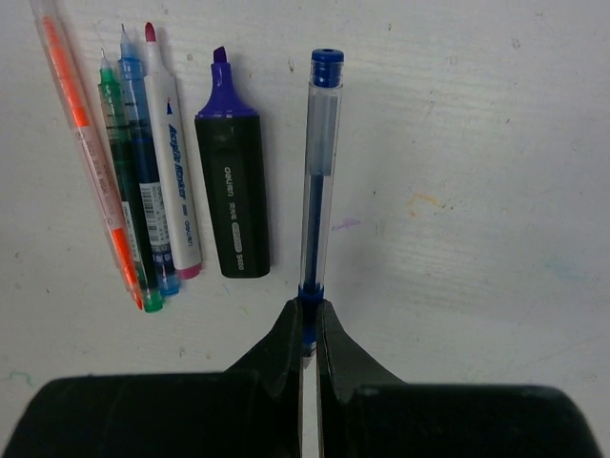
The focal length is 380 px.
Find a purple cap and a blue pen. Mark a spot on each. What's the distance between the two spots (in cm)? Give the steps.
Purple cap: at (225, 104), depth ≈ 14.8 cm
Blue pen: at (130, 66), depth ≈ 15.3 cm
Gap in the image plane ≈ 4.5 cm
Depth gap = 15.3 - 14.8 = 0.5 cm
Straight-line distance = √(gap in the image plane² + depth gap²) = √(4.5² + 0.5²) = 4.5 cm
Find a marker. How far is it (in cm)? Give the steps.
Pixel: (164, 107)
Edges: (151, 24), (190, 278)
Span in the image = √((190 - 151)² + (278 - 24)²) = 257 px
True span ≈ 11.0 cm
Distance = focal length · true span / span in the image = 380 · 11.0 / 257 = 16.3 cm
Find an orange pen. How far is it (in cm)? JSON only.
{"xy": [69, 85], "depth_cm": 15.9}
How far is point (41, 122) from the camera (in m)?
0.17
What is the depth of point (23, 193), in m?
0.18
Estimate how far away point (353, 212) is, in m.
0.17
